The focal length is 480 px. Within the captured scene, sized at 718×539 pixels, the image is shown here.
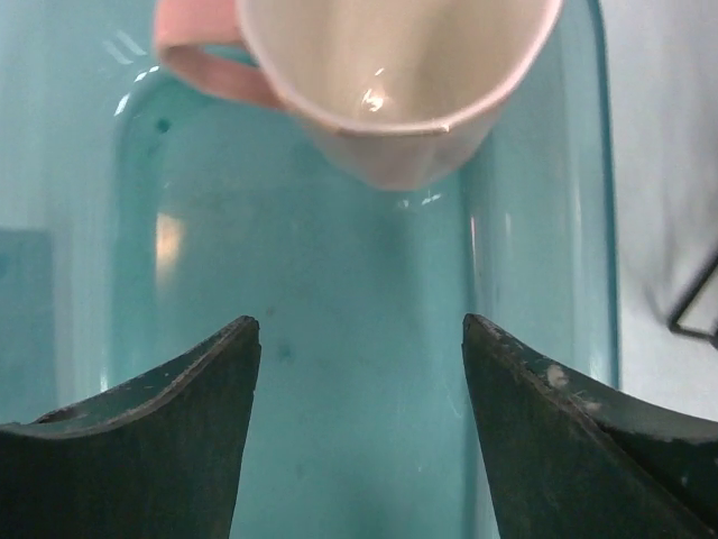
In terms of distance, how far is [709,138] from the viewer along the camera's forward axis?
0.221 m

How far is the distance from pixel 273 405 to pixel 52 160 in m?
0.177

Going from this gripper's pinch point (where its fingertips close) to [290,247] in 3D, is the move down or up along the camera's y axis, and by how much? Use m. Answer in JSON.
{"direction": "up", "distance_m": 0.029}

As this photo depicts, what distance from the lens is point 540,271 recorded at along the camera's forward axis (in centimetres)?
22.8

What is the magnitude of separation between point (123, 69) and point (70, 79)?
0.033m

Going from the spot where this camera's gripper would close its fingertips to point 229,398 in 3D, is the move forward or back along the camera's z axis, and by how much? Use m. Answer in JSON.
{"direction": "back", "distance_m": 0.034}

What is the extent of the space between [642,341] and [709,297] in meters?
0.036

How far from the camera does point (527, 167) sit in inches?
9.06

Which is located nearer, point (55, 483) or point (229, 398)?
point (55, 483)

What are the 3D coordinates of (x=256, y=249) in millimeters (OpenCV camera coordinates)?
(-52, -10, 245)

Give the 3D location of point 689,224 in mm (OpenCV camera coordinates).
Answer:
(153, -21, 221)

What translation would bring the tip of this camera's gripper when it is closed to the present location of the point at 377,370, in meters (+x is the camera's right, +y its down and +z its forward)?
(0.009, 0.031, 0.086)

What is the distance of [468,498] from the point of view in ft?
0.753

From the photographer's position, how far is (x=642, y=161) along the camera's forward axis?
0.736ft

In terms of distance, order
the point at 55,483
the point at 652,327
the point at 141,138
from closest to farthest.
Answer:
the point at 55,483 → the point at 652,327 → the point at 141,138

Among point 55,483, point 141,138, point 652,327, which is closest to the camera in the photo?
point 55,483

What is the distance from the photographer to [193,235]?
24.9 centimetres

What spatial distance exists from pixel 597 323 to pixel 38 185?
0.295m

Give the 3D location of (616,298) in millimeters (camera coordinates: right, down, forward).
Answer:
(120, 13, 224)

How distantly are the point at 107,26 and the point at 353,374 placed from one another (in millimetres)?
222

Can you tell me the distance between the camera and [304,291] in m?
0.241

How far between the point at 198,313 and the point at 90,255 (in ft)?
0.216

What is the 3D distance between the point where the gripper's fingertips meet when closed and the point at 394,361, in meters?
0.091

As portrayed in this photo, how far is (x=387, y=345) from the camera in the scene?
0.773 ft

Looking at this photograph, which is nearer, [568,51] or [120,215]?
[568,51]

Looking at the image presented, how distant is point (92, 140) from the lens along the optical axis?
0.254 m

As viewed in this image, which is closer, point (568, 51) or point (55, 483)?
point (55, 483)
